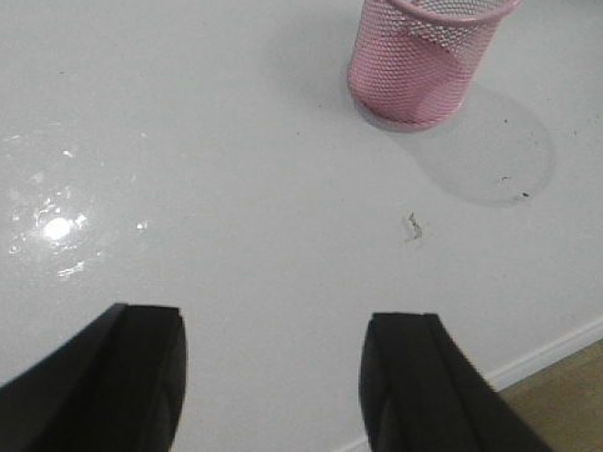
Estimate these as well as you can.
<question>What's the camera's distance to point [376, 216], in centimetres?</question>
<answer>37.6 cm.</answer>
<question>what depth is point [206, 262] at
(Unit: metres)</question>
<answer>0.353 m.</answer>
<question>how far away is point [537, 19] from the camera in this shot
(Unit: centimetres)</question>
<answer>46.3 cm.</answer>
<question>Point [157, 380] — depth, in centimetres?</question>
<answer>9.3 cm.</answer>
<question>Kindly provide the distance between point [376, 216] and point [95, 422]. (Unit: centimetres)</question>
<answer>30.2 cm.</answer>
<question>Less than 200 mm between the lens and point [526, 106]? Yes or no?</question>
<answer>No.</answer>
